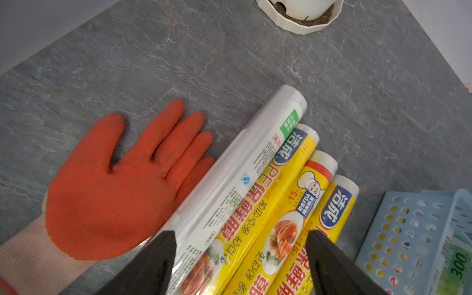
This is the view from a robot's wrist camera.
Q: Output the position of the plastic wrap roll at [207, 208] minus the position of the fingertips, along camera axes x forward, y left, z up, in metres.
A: 0.066, 0.030, -0.007
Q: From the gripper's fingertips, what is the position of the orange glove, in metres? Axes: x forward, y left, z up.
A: 0.076, 0.134, -0.009
